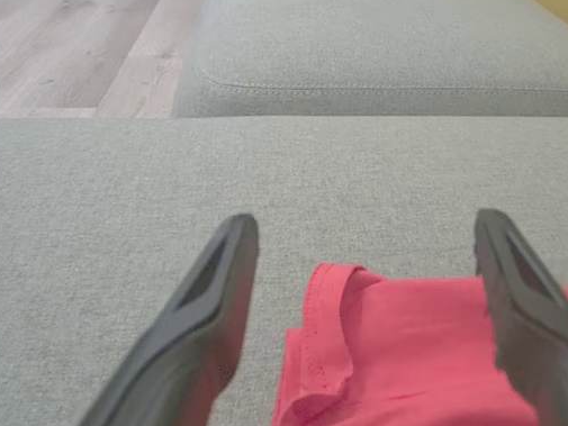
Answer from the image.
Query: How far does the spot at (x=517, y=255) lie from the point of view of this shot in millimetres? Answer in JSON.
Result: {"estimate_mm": 89}
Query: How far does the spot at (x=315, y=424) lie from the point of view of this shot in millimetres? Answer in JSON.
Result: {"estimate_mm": 191}
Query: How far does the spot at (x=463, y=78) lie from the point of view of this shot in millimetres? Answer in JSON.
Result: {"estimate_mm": 586}
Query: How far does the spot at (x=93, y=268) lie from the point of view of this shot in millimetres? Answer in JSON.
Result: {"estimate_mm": 285}
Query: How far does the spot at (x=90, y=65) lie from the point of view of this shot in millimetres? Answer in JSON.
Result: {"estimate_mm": 1485}
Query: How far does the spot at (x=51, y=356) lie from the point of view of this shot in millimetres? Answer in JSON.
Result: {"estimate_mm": 241}
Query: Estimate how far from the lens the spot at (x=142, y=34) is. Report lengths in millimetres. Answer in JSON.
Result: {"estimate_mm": 1687}
